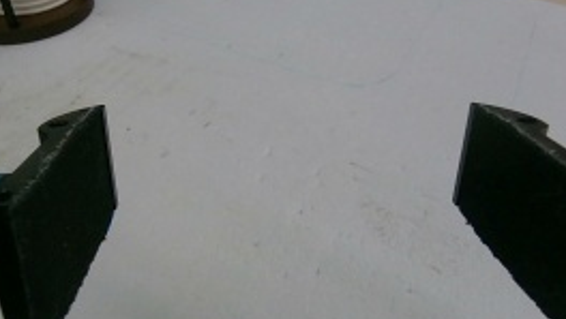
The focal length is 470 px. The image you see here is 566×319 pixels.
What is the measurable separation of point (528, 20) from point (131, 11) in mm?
309

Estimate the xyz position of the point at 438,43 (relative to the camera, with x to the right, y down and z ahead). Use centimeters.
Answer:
(11.1, -8.3, 34.2)

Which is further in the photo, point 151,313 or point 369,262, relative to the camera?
point 369,262

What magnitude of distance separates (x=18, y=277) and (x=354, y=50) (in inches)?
11.50

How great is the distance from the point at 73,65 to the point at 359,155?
0.20 m

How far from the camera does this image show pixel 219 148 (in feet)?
0.82

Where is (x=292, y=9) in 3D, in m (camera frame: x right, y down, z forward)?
(0.007, -0.120, 0.373)

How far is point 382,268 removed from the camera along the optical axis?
7.89 inches

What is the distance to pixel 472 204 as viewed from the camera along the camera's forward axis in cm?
11.1

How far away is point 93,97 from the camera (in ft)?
0.92

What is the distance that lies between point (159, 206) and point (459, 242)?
13.8 centimetres

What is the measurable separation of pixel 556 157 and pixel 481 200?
2.5cm

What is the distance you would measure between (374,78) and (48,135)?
244mm

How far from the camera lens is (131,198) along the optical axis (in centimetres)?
22.2

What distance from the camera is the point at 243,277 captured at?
0.19 metres

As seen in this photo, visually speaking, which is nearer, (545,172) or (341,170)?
(545,172)

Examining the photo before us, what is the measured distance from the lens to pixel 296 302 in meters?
0.19

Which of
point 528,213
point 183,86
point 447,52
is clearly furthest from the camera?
point 447,52

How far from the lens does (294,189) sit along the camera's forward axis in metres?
0.23

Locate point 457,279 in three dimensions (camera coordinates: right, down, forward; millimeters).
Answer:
(72, 50, 199)

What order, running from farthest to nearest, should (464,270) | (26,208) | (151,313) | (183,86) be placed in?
(183,86) > (464,270) > (151,313) > (26,208)

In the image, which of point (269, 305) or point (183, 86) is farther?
point (183, 86)

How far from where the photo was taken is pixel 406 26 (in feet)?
1.18
